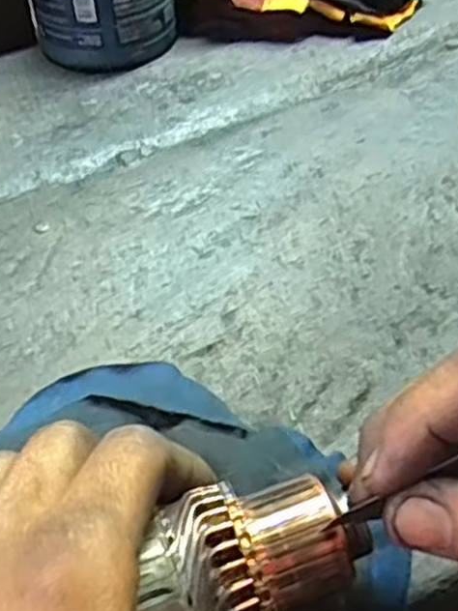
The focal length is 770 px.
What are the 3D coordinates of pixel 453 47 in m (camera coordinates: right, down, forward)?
(0.151, -0.173, 0.517)

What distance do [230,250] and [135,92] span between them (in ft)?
0.513

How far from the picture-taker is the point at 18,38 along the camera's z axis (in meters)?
0.521

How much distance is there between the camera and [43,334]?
35.3 centimetres

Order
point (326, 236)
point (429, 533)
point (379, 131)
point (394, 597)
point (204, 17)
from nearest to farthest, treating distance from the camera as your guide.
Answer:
point (429, 533)
point (394, 597)
point (326, 236)
point (379, 131)
point (204, 17)

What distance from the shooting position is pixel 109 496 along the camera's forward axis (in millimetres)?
198

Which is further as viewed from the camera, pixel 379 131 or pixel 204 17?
pixel 204 17

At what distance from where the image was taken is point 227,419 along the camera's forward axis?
0.311 metres

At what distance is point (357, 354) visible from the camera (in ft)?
1.106

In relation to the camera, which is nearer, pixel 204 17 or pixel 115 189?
pixel 115 189

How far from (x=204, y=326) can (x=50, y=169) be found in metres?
0.147

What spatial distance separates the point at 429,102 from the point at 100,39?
20.9 cm

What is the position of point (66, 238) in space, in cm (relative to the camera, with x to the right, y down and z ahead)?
(-8.2, -3.4, 38.9)

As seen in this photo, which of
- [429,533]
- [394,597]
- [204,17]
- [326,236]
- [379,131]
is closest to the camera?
[429,533]

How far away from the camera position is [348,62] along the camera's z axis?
0.501m

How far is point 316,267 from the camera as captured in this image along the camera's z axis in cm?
37.4

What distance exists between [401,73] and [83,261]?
25.3cm

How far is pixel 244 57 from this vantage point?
1.666ft

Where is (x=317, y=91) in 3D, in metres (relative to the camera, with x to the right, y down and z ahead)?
(0.056, -0.135, 0.485)

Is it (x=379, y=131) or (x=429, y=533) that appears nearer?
(x=429, y=533)

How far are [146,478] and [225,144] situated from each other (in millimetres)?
270

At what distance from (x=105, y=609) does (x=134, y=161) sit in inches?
11.69

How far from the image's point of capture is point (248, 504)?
0.229m
